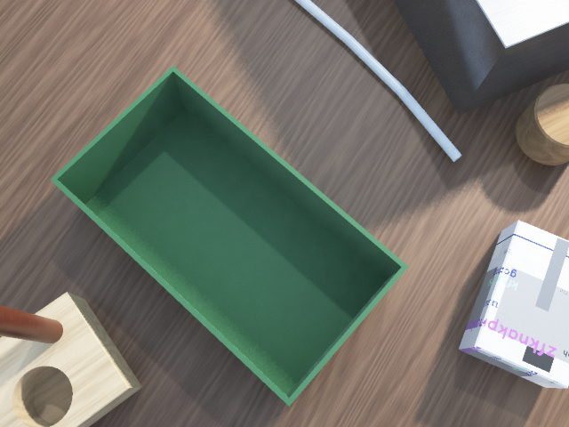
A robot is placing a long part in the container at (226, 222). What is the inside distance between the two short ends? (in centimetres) 14.0
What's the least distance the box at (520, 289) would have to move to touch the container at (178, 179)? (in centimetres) 4.2
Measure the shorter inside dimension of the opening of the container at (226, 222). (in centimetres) 7.3
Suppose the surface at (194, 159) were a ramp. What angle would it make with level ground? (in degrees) 0
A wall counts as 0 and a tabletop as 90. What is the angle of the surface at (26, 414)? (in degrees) 0
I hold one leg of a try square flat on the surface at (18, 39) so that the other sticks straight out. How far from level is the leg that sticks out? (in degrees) 90
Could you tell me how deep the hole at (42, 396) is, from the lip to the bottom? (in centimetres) 2.4
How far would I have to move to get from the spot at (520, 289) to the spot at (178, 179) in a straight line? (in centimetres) 17.6
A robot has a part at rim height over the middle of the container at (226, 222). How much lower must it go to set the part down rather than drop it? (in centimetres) 4.0
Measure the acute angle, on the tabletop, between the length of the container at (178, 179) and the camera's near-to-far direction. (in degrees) 51
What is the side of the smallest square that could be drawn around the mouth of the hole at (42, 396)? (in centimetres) 2.6
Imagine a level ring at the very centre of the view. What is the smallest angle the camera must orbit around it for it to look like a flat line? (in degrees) 74
